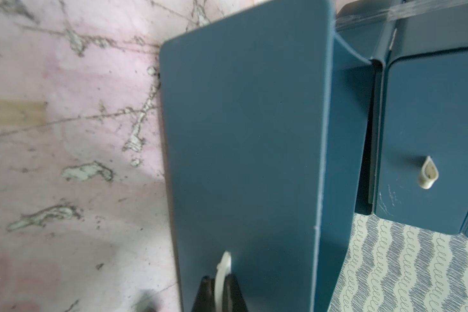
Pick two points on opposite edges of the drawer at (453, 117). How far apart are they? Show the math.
Actual size ≈ 13.9 cm
Edges: (442, 232), (460, 50)
Size in pixels = sqrt((460 - 442)^2 + (232 - 50)^2) = 183 px
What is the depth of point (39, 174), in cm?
7.2
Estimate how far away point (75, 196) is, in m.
0.081
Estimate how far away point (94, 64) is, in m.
0.082
